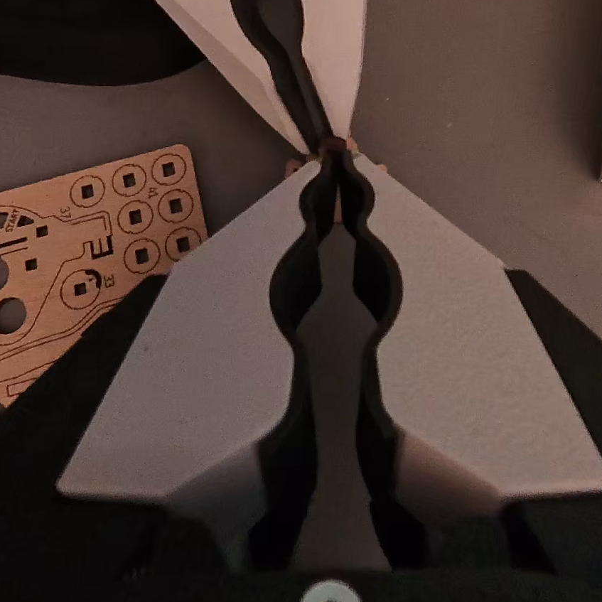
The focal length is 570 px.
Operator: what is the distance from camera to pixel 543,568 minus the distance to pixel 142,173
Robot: -11.0 centimeters
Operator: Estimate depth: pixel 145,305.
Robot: 9.3 centimeters
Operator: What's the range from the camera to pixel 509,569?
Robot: 6.0 centimeters
